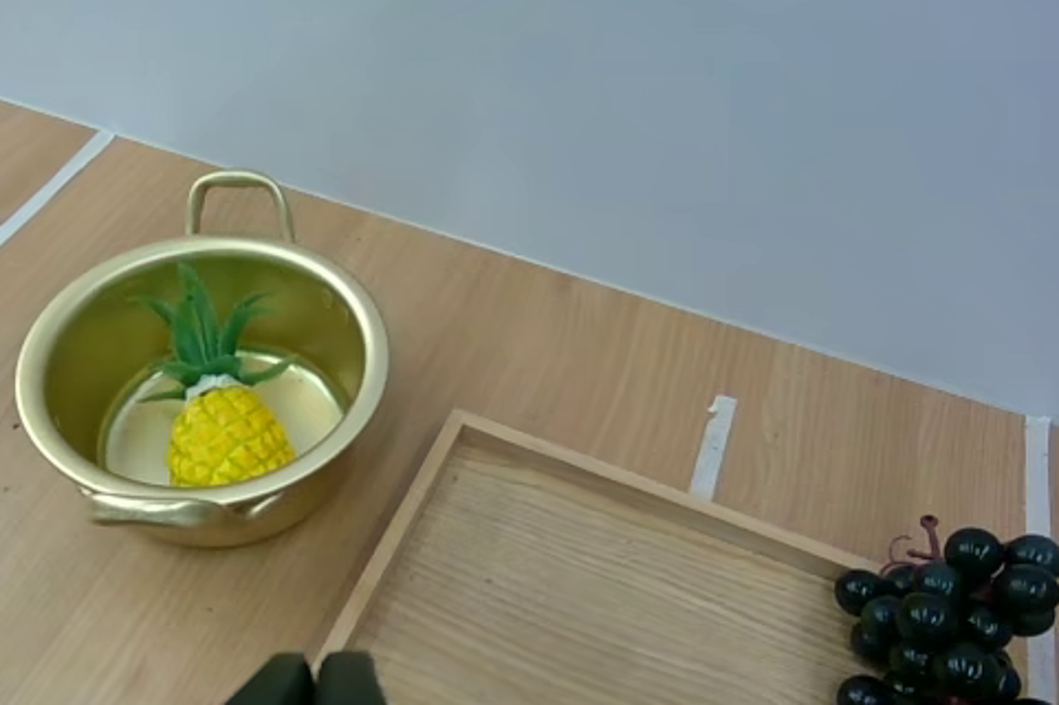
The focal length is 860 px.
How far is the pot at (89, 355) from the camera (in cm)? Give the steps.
Physical size ≈ 15.7 cm
Edges: (112, 261), (312, 507)
Size in the image = √((312 − 112)² + (507 − 261)²) = 317 px
Distance from the camera = focal length × physical size / size in the image = 860 × 15.7 / 317 = 42.6 cm
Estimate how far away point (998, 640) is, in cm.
33.0
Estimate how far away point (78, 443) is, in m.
0.402
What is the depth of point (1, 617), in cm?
38.5
